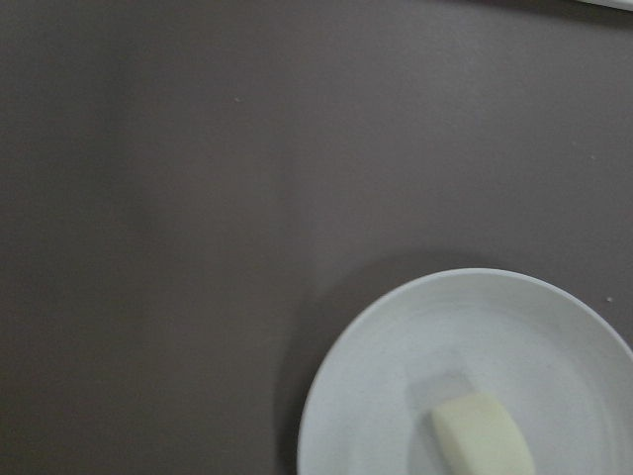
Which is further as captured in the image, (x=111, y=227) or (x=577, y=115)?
(x=577, y=115)

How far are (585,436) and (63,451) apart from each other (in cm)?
28.7

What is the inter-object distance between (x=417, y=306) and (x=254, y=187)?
116 millimetres

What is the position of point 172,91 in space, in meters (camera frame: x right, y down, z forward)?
(-0.086, -0.089, 0.274)

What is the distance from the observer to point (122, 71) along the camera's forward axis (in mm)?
273

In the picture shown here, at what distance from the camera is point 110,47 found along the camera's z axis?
0.901 ft

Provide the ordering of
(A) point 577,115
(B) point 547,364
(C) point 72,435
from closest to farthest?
(C) point 72,435 → (B) point 547,364 → (A) point 577,115

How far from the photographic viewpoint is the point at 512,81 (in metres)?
0.293

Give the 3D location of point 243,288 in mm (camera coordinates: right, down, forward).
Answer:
(-42, 27, 262)

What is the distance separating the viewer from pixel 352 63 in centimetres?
28.6

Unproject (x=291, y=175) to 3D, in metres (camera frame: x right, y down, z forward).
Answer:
(-0.015, -0.038, 0.273)

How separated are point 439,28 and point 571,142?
4.35 inches

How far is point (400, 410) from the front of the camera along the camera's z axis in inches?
10.08

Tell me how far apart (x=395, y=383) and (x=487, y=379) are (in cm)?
5.3

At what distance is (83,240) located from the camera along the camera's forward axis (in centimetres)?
25.9

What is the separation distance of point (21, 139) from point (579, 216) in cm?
33.6

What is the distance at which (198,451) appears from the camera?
0.248m

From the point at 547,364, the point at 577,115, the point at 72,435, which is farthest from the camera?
the point at 577,115

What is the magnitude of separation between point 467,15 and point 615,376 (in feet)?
0.776

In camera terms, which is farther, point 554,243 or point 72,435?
point 554,243

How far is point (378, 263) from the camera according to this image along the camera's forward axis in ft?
0.888

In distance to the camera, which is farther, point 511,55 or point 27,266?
point 511,55

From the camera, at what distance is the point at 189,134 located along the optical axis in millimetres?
272
